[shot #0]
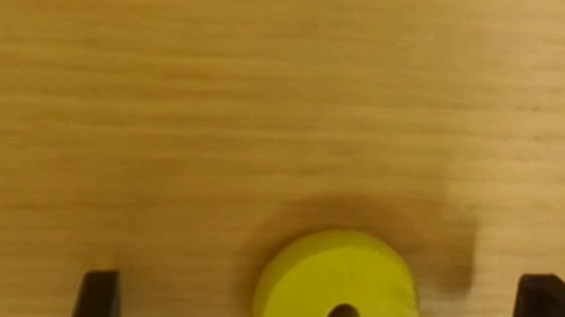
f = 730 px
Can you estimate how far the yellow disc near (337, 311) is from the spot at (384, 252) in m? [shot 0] roughly 0.018 m
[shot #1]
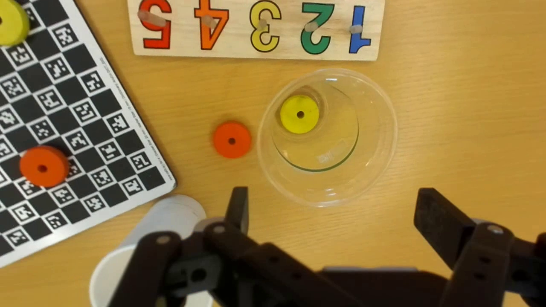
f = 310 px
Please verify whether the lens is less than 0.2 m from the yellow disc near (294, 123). no
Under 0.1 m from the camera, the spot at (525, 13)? no
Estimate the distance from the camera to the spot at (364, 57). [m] roughly 0.289 m
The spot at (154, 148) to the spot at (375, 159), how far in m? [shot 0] roughly 0.049 m
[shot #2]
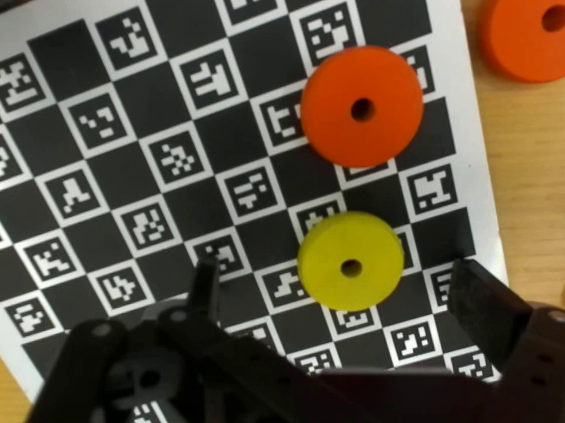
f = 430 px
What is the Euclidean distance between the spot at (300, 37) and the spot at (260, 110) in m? roughly 0.026 m
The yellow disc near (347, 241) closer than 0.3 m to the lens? yes
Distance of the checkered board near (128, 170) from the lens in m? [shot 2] roughly 0.147 m
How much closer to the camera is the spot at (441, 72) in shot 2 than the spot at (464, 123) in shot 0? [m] 0.025 m
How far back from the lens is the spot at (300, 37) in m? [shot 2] roughly 0.136 m
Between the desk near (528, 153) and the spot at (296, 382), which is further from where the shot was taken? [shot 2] the desk near (528, 153)
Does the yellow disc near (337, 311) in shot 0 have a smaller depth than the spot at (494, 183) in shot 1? yes
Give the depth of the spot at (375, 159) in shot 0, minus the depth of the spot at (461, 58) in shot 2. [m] 0.025 m
